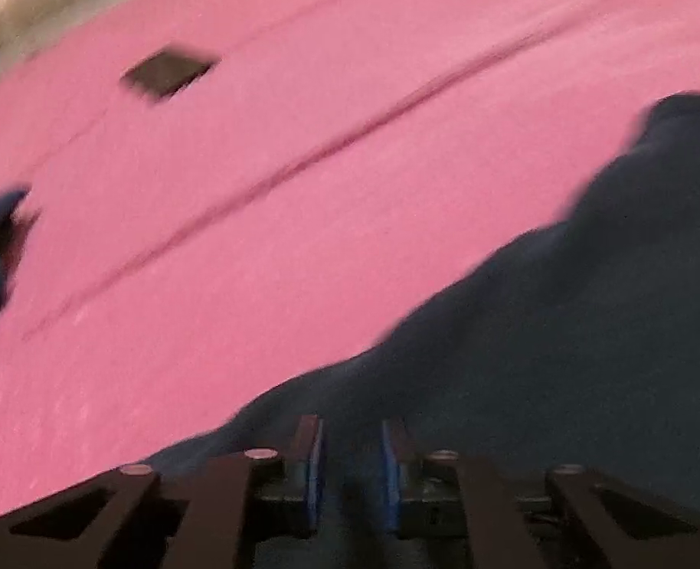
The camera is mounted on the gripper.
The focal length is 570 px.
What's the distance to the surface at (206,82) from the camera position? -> Somewhere near 527 mm.
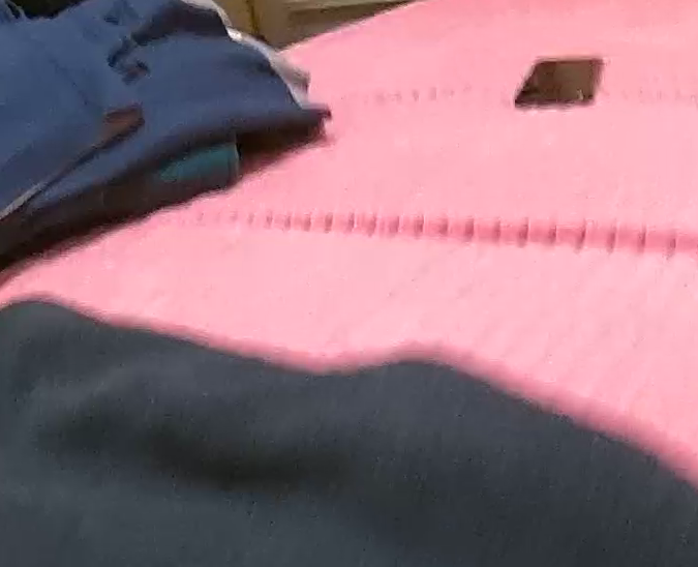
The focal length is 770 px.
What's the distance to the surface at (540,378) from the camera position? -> Somewhere near 333 mm.
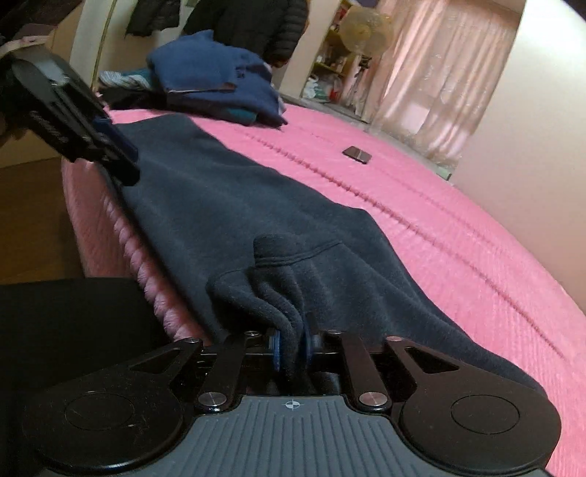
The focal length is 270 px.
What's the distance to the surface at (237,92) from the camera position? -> Somewhere near 580 mm.
